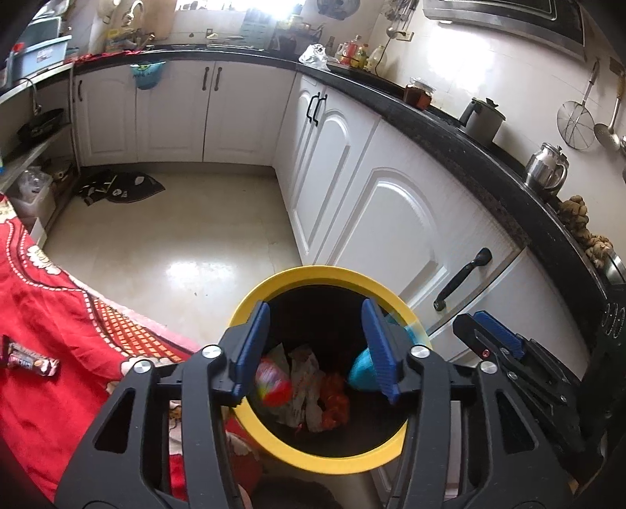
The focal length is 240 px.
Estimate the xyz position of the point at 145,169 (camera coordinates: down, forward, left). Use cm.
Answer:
(-46.6, 110.7, 98.2)

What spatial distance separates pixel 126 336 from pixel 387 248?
436 millimetres

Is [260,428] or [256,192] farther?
[256,192]

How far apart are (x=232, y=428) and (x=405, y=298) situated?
0.342m

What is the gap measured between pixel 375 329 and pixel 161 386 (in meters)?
0.089

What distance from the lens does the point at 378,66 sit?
1107 millimetres

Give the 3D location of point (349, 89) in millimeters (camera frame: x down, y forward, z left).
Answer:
(-401, 507, -91)

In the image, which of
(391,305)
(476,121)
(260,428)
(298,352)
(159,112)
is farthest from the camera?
(159,112)

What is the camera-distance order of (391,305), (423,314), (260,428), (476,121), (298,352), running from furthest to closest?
(476,121) > (298,352) > (423,314) > (391,305) > (260,428)

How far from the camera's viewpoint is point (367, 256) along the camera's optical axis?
519mm

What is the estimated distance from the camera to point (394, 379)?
7.1 centimetres

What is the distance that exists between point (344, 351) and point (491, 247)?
0.309 meters

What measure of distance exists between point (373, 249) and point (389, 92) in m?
0.635

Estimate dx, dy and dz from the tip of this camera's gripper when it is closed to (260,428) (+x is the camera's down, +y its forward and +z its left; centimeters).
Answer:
(13.1, 4.4, 4.8)

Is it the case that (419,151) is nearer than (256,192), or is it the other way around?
(419,151)

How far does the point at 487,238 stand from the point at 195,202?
1.215 metres

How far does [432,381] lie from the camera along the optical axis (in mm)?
62

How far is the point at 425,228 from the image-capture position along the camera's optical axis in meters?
0.361

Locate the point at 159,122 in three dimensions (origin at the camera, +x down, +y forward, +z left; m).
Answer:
(-0.662, 0.944, 0.806)

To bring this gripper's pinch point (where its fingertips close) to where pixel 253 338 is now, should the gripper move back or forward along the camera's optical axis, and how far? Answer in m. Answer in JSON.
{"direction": "back", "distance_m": 0.037}

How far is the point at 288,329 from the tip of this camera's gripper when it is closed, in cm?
28.5

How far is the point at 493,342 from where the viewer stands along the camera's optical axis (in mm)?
119

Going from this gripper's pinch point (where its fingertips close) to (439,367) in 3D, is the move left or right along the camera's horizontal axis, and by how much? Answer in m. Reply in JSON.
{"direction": "right", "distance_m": 0.044}

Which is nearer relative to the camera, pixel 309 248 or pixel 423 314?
pixel 423 314

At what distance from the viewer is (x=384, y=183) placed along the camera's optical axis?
1.505 feet

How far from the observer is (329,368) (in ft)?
1.466

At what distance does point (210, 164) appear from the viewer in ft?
4.080
